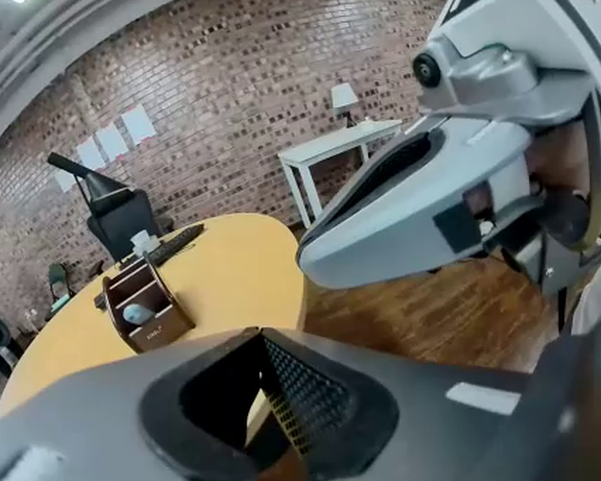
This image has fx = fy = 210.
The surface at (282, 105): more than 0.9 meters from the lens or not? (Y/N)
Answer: Y
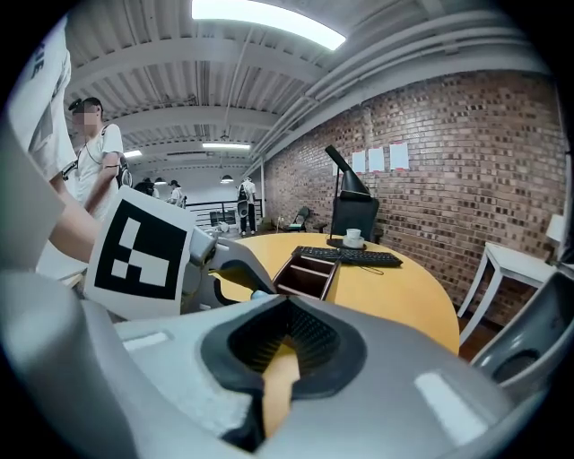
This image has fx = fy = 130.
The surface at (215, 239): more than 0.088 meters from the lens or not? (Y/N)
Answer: Y
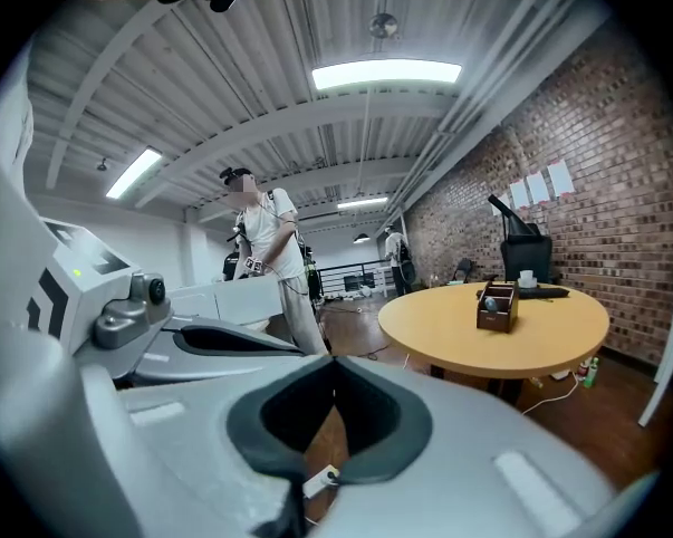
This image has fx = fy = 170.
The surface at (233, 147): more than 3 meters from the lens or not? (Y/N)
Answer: N
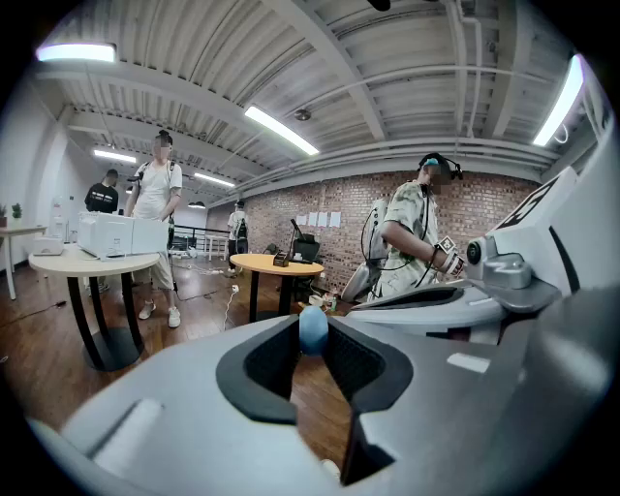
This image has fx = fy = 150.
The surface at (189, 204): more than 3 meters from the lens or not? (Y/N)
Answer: Y
